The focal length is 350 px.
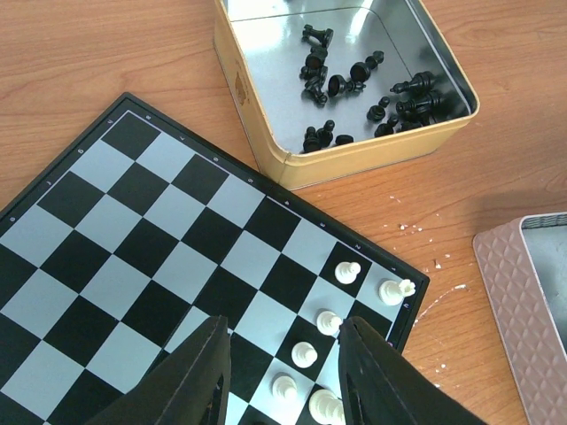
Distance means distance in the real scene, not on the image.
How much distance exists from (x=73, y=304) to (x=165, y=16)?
10.68 inches

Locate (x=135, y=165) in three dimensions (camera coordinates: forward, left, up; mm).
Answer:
(256, 107, 36)

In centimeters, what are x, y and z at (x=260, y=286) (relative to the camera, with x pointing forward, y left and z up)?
(24.1, 1.4, -5.1)

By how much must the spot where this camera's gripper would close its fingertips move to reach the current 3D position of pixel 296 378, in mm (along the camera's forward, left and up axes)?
(129, -9, -73)

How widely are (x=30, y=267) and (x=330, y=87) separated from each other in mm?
276

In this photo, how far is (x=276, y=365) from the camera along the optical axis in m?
0.23

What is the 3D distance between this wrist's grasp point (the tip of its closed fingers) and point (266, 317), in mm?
144

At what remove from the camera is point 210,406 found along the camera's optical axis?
0.08 m

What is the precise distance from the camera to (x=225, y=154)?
27.2cm

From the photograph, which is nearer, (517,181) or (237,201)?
(237,201)

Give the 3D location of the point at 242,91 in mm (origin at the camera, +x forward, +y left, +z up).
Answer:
(278, 31, 98)

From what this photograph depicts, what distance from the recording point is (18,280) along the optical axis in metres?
0.22

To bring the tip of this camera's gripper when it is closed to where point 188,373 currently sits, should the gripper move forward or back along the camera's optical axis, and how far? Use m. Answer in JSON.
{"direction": "back", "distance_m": 0.031}

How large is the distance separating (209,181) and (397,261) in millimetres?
156

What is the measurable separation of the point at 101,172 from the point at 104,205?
26 mm

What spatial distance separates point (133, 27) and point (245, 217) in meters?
0.22

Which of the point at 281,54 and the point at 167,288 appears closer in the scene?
the point at 167,288

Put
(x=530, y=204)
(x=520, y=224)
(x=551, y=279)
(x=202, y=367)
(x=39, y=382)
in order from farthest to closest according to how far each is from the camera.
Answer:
1. (x=530, y=204)
2. (x=551, y=279)
3. (x=520, y=224)
4. (x=39, y=382)
5. (x=202, y=367)

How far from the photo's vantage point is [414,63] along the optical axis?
1.114 feet

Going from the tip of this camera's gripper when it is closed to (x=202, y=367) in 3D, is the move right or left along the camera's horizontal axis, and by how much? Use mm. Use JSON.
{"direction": "left", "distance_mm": 17}

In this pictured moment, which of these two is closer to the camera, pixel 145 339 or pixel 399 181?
pixel 145 339

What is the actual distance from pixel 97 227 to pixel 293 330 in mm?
151

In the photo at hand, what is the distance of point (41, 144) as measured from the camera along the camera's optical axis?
265 mm

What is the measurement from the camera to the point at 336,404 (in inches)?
8.10

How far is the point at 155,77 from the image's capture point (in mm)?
304

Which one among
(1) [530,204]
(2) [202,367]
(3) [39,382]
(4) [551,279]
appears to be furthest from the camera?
(1) [530,204]

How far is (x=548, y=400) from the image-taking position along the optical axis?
240mm
